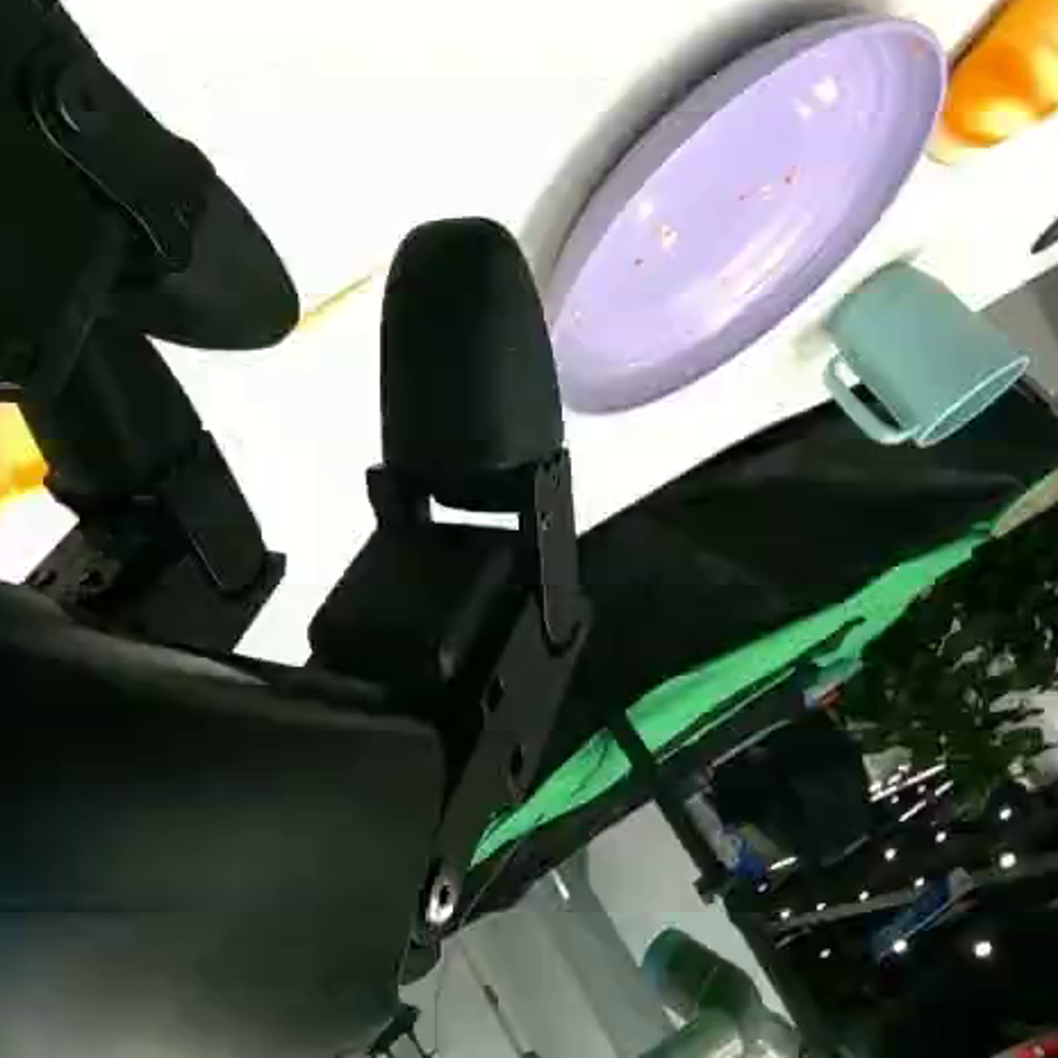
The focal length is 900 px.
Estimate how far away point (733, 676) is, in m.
1.022
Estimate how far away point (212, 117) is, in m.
0.212
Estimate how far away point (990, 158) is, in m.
0.493
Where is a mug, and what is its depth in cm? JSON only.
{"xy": [933, 362], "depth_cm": 52.2}
